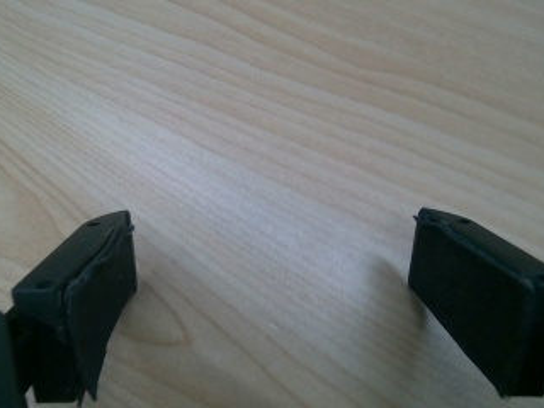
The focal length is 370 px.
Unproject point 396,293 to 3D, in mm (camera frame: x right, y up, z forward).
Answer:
(36, -26, 112)

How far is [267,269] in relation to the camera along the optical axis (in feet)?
0.364

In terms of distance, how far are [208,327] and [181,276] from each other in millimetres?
17

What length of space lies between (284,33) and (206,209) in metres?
0.094

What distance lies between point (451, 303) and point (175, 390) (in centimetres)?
6.9

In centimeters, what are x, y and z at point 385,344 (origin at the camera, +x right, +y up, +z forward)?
(3.1, -3.9, 10.4)

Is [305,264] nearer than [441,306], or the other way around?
[441,306]

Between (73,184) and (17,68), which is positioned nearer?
(73,184)

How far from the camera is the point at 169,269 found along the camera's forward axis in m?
0.108

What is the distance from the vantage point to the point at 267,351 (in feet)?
0.328

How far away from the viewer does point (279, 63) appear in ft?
0.506

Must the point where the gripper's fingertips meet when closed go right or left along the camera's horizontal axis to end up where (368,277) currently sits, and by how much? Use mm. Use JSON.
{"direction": "right", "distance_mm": 29}

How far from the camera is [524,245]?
12.4 centimetres

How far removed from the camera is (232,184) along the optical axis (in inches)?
4.87

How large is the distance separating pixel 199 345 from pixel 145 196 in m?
0.051

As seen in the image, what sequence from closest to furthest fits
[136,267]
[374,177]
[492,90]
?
1. [136,267]
2. [374,177]
3. [492,90]

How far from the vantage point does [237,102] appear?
141 millimetres

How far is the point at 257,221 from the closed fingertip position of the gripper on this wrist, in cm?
0.8

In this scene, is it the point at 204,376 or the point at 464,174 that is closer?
the point at 204,376

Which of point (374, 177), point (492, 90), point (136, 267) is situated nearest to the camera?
point (136, 267)

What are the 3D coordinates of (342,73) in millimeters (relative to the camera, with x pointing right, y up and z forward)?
(29, 54, 154)

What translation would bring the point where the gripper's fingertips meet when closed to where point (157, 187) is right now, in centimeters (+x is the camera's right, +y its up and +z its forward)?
(-3.8, 1.4, 0.8)

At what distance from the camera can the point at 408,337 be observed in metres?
0.106

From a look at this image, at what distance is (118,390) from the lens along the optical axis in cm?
9.1

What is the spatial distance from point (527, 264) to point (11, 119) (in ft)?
0.521

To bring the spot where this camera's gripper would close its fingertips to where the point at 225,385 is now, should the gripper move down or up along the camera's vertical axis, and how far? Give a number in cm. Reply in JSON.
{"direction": "down", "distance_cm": 3.8}

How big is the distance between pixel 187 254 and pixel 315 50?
0.344 feet
